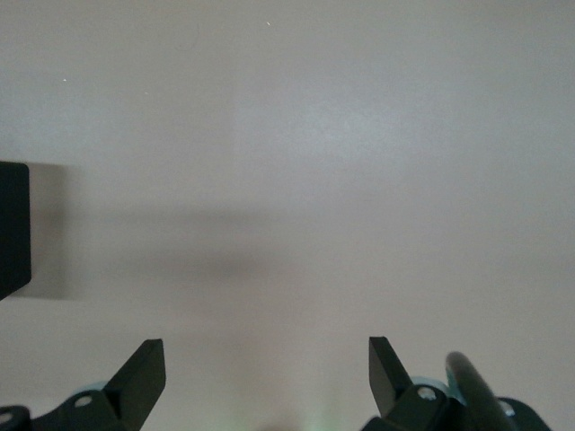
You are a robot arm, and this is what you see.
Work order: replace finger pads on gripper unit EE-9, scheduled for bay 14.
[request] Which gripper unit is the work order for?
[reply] EE-9
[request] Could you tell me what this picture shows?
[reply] It shows a plain, pale, slightly shiny surface with two dark gripper fingers at the bottom edge and part of a black object at the left edge.
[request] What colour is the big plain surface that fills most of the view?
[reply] Pale greyish beige
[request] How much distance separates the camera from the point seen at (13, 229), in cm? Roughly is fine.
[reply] 58
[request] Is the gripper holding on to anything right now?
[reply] No, nothing is between its fingers
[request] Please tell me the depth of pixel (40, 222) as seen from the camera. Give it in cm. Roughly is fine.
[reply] 63
